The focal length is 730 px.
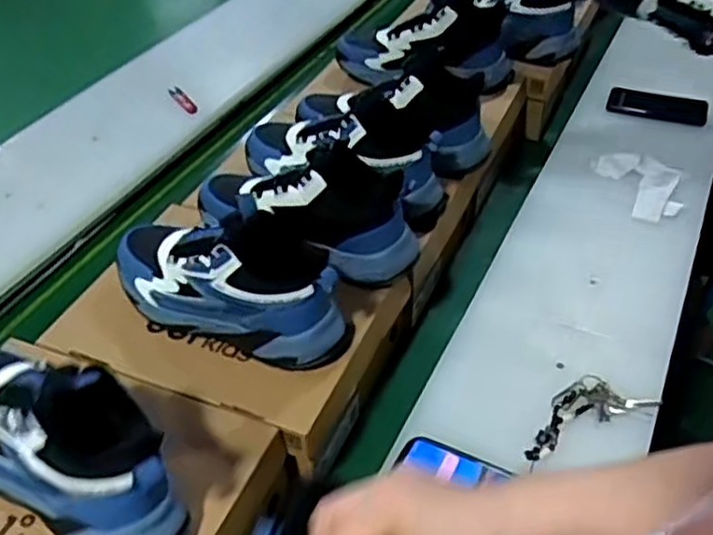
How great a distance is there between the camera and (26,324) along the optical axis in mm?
871

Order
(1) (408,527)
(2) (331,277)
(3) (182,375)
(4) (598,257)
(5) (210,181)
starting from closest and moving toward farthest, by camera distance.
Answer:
1. (1) (408,527)
2. (2) (331,277)
3. (3) (182,375)
4. (5) (210,181)
5. (4) (598,257)

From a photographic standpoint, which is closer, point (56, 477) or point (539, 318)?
point (56, 477)

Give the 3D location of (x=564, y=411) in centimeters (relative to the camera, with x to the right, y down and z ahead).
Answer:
(22.1, 15.3, 76.1)

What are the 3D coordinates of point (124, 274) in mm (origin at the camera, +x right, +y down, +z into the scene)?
(-242, 8, 774)

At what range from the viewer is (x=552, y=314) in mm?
872

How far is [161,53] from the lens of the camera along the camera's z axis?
4.067 ft

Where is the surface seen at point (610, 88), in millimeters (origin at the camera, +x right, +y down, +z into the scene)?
(458, -322, 1296)

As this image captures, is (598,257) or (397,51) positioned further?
(397,51)

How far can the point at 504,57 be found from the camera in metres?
1.16

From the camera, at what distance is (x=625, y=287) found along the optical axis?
926 mm

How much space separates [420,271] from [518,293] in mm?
124

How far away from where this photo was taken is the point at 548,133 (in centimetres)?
129.8

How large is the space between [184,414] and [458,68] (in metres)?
0.68

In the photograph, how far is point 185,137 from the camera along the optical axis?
1.25 m

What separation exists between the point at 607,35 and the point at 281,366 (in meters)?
0.87

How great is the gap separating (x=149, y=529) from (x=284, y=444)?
15.9 cm

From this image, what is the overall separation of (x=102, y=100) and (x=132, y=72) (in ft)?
0.23

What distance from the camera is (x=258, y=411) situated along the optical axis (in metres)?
0.70

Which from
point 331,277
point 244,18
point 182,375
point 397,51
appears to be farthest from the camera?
point 244,18

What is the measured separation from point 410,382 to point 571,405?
0.20 m

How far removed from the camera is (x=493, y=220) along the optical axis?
1.13 meters

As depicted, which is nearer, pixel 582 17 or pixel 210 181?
pixel 210 181
